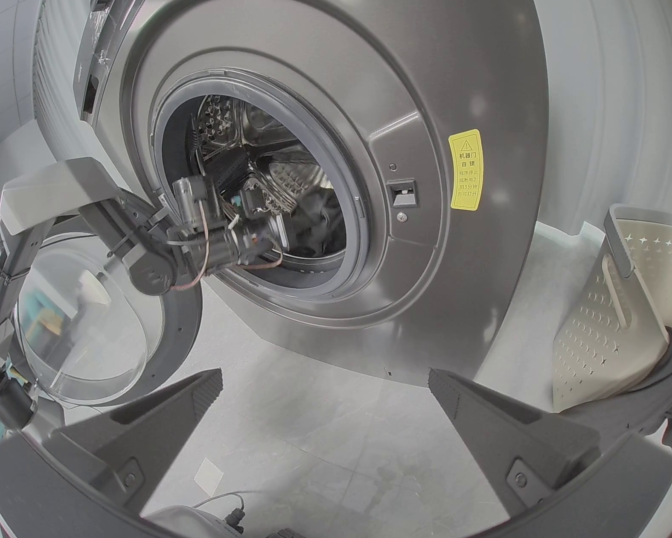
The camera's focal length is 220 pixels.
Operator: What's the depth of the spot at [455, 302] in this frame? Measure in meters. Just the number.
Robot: 0.216
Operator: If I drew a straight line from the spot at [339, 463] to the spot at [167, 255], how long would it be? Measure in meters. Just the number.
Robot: 0.515
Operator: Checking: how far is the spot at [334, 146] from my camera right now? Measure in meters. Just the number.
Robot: 0.149
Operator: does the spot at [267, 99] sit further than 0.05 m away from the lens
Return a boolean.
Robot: True
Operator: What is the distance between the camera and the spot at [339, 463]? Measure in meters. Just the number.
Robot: 0.389
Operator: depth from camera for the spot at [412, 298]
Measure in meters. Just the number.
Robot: 0.240
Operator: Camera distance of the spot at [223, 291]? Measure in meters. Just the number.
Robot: 0.487
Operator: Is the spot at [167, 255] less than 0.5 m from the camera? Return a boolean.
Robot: True
